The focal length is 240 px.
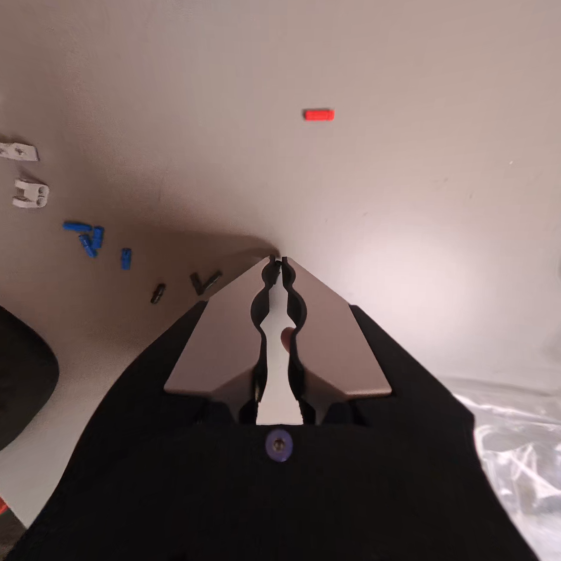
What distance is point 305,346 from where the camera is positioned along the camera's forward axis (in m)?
0.077

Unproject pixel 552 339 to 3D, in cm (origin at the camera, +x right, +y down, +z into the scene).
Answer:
(18.9, 4.1, 16.4)

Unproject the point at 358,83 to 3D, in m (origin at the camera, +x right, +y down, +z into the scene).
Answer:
(0.041, -0.105, 0.126)

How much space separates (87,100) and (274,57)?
4.36 inches

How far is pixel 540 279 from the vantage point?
0.497 ft

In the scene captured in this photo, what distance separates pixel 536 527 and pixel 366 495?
0.270 meters

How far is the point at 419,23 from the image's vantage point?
0.116m

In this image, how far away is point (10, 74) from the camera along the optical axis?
13.6cm

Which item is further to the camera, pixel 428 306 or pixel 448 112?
pixel 428 306

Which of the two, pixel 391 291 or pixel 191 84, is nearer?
pixel 191 84

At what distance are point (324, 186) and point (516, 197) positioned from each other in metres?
0.112

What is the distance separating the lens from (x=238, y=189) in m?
0.148

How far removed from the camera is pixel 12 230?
0.167 meters

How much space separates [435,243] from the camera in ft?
0.490

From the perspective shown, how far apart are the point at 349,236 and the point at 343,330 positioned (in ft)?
0.282

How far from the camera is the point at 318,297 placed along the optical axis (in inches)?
3.91

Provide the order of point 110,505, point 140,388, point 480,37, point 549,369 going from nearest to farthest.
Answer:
point 110,505
point 140,388
point 480,37
point 549,369

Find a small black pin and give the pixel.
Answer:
[277,267]
